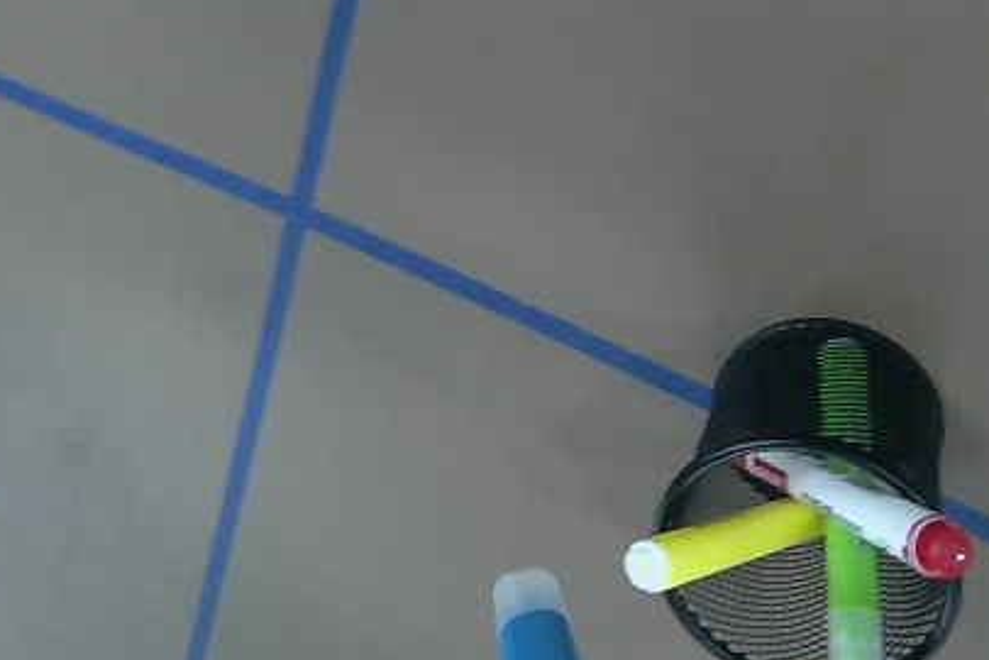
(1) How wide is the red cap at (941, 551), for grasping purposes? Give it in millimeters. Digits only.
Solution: 16
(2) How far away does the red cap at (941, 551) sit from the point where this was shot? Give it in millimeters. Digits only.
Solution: 284
